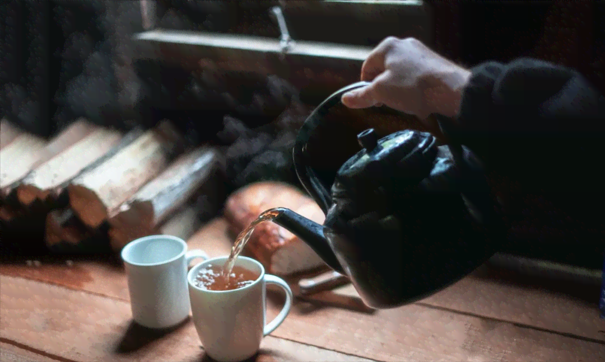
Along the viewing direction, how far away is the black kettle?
2.6 ft
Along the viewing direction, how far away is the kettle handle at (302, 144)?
2.9 ft
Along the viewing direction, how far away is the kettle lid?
2.6 ft
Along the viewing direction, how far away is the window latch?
4.7 ft
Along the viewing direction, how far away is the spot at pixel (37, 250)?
4.5 ft
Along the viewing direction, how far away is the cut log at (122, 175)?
4.5 ft
